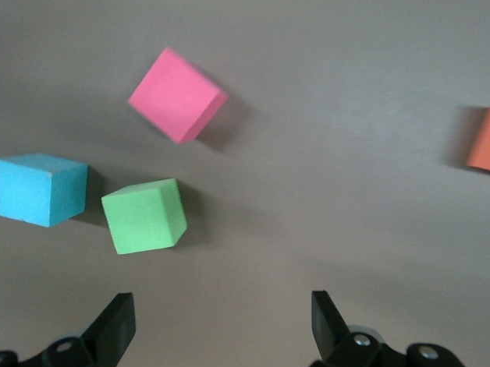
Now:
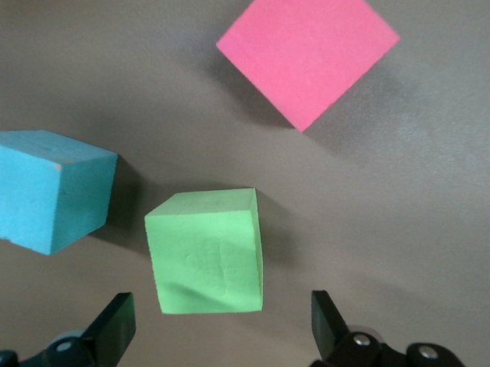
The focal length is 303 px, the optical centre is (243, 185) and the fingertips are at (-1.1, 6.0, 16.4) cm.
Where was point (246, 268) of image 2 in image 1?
[161, 221]
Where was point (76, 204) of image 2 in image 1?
[63, 196]
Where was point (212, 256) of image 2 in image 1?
[141, 216]
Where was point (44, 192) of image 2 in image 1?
[42, 189]
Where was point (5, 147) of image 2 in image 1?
[17, 165]
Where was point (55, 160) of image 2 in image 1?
[48, 170]
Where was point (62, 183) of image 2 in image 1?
[53, 183]
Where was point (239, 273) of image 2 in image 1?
[157, 225]
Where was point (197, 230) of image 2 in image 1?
[131, 202]
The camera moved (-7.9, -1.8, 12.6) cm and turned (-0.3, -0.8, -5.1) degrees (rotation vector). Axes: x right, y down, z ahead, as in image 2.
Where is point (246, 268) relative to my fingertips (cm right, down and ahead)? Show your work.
Same point in image 1: (161, 221)
Lens distortion: small
With the camera's turn undone = (161, 221) rotated by (0.3, 0.8, 5.1) degrees = (163, 212)
Disparity in x = 163 - 246 = -83 px
Pixels from centre = 163 - 243 = -80 px
Depth = (focal length * move right - pixels from centre * move ahead) / disparity = (303 * (-7.9) - (-80) * 12.6) / (-83) = (-2393.7 - (-1008)) / (-83) = -1385.7 / (-83) = 16.7 cm
Right of the camera = (x - centre x) * depth / focal length = (246 - 243) * 16.7 / 303 = 0.2 cm
Down from the camera = (y - centre y) * depth / focal length = (268 - 185) * 16.7 / 303 = 4.6 cm
From the fingertips = (right, down, depth) - fingertips = (0.2, 4.6, 16.7) - (-1.1, 6.0, 16.4) = (1.3, -1.4, 0.3) cm
Between the fingers? maybe
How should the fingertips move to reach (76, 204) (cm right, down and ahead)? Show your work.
Same point in image 1: (63, 196)
Lens distortion: small
With the camera's turn undone = (63, 196) rotated by (0.3, 0.8, 5.1) degrees = (68, 179)
Disparity in y = 179 - 204 = -25 px
Pixels from centre = 179 - 185 = -6 px
Depth = (focal length * move down - pixels from centre * move ahead) / disparity = (303 * (-1.8) - (-6) * 12.6) / (-25) = (-545.4 - (-75.6)) / (-25) = -469.8 / (-25) = 18.8 cm
Right of the camera = (x - centre x) * depth / focal length = (76 - 243) * 18.8 / 303 = -10.4 cm
Down from the camera = (y - centre y) * depth / focal length = (204 - 185) * 18.8 / 303 = 1.2 cm
From the fingertips = (right, down, depth) - fingertips = (-10.4, 1.2, 18.8) - (-1.1, 6.0, 16.4) = (-9.3, -4.8, 2.4) cm
Between the fingers? no
